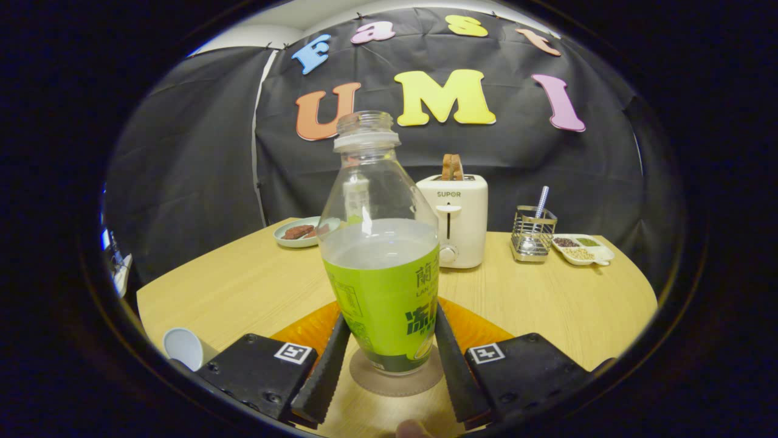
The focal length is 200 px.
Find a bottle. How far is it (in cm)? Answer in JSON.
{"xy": [377, 229], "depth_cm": 8.8}
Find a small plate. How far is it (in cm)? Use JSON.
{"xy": [301, 242], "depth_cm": 44.4}
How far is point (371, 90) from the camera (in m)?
0.56
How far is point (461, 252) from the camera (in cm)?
31.8
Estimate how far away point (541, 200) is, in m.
0.35
